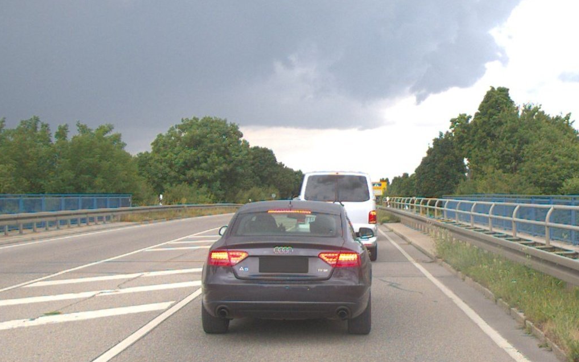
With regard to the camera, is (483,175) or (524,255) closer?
(524,255)

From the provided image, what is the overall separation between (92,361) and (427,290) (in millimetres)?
7083

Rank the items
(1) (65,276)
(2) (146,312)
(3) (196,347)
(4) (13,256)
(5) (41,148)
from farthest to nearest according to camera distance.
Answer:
(5) (41,148) > (4) (13,256) > (1) (65,276) > (2) (146,312) > (3) (196,347)

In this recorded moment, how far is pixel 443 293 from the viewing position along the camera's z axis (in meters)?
14.0

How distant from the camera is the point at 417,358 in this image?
27.9ft

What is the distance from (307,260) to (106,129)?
43756 mm

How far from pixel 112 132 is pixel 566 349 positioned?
45.5m

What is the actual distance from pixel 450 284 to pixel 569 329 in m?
7.52

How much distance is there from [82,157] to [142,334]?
38.8 m

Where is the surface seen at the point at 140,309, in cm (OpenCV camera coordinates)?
(-190, 157, 1198)

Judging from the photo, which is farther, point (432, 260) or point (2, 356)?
point (432, 260)

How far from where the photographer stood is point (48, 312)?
1173cm

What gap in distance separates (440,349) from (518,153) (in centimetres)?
4449

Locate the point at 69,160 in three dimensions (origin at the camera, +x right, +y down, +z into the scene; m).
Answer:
(-10.63, -0.96, 45.90)

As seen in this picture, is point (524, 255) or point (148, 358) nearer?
point (148, 358)

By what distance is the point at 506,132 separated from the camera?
51.3 metres

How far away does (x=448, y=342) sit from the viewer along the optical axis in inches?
367

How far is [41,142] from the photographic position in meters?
46.8

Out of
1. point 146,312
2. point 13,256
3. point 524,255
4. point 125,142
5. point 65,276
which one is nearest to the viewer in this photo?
point 146,312

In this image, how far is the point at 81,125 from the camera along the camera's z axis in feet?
168

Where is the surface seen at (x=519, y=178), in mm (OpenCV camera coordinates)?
(12369, -147, 48696)

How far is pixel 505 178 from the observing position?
49924 millimetres

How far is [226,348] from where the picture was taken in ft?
29.5
